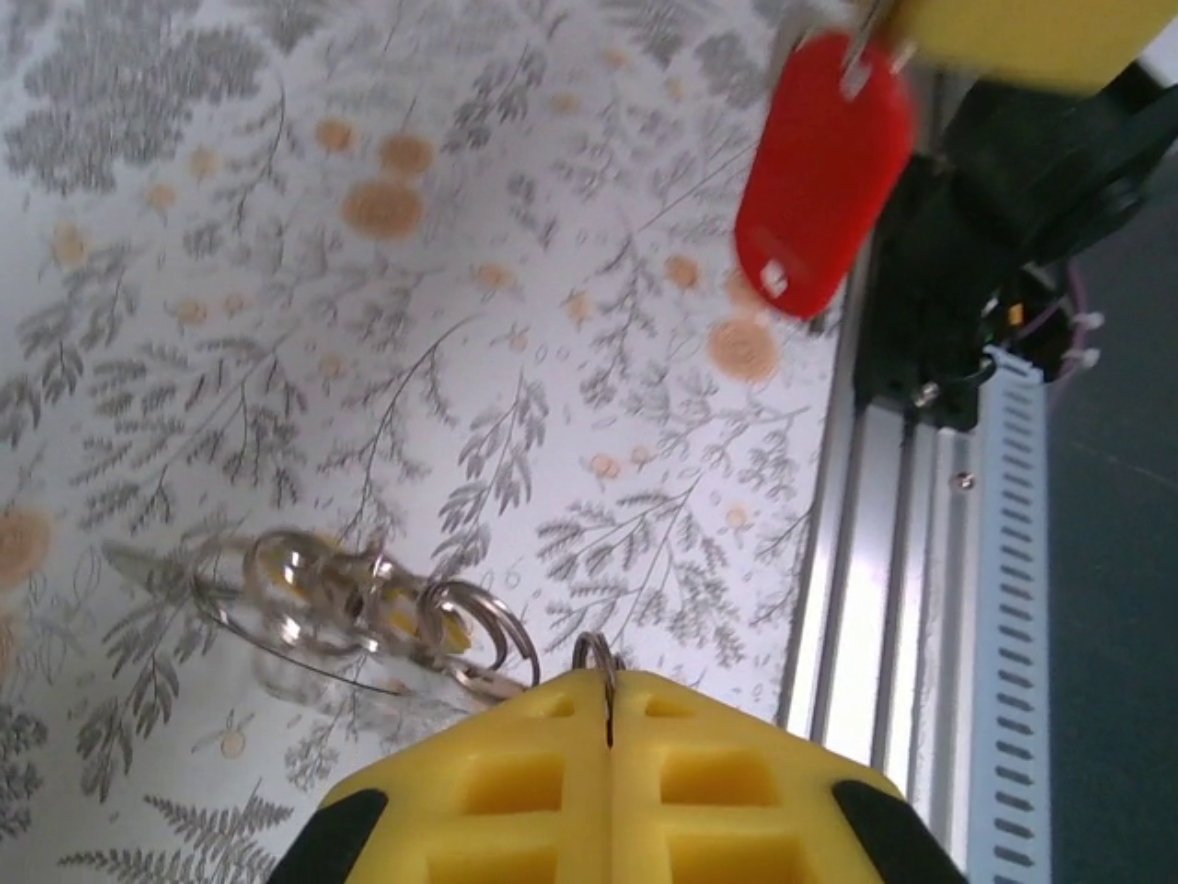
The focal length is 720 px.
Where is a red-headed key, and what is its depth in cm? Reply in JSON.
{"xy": [836, 142], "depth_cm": 9.4}
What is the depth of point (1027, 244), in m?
0.344
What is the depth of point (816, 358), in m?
0.395
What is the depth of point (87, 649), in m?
0.262
